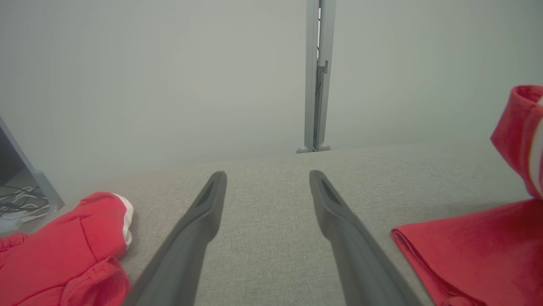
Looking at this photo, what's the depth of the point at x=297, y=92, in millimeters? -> approximately 634mm
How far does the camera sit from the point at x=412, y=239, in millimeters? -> approximately 201mm
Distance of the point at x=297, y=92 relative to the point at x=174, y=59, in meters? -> approximately 0.355m
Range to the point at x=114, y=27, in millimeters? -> approximately 517mm
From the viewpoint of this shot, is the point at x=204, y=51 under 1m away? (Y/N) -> Y
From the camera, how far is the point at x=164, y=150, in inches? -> approximately 27.3in
